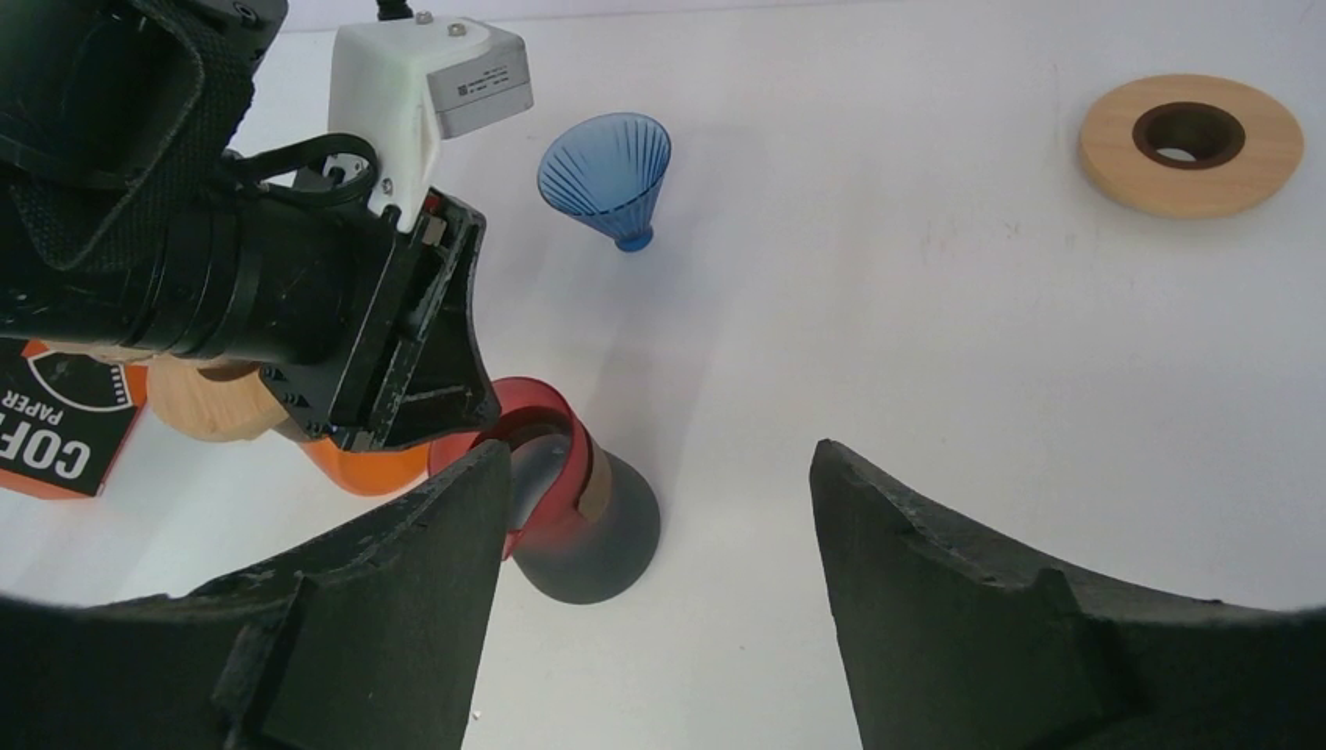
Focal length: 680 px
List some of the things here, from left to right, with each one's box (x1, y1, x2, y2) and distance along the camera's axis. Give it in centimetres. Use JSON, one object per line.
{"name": "coffee paper filter box", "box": [0, 339, 147, 500], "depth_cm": 49.7}
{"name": "blue plastic cone dripper", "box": [538, 112, 671, 252], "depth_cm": 49.3}
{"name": "round wooden ring stand", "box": [1079, 75, 1304, 219], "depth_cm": 44.9}

